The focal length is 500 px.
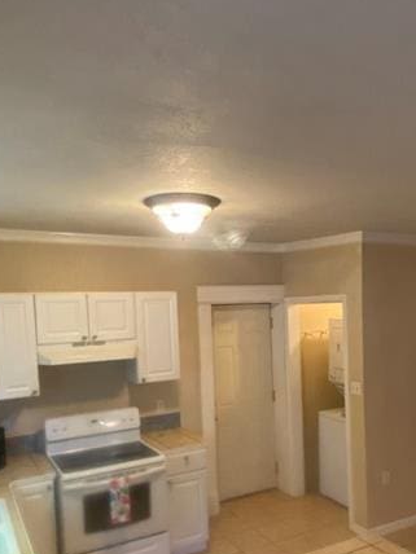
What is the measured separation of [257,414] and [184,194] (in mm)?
2979

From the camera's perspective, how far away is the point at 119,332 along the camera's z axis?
3696 millimetres

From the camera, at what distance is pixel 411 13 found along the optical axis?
1080 millimetres

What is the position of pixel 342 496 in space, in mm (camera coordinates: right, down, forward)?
(1283, 2092, 4475)

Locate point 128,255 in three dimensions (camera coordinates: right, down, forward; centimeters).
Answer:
(-65, -15, 413)

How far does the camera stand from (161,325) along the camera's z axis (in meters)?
3.86

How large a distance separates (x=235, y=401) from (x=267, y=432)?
1.72ft

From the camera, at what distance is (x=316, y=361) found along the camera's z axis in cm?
504

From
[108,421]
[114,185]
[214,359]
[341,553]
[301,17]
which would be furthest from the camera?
[214,359]

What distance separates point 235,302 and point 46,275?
1.69m

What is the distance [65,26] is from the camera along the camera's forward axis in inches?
43.0

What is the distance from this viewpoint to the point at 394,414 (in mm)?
4065

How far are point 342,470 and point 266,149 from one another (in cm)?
360

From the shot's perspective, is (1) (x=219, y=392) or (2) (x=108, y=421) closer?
(2) (x=108, y=421)

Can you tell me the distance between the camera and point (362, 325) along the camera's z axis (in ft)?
13.0

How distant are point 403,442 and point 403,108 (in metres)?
3.36

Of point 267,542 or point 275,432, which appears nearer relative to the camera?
point 267,542

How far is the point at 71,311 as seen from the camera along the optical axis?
355cm

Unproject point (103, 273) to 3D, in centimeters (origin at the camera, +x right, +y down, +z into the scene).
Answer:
(-84, -1, 401)

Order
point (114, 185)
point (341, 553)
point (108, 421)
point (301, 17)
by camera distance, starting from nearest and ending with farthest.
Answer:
point (301, 17)
point (114, 185)
point (341, 553)
point (108, 421)

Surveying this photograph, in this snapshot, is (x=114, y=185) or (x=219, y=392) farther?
(x=219, y=392)

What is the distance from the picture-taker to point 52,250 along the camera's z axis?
12.6 feet

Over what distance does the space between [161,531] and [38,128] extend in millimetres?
2812
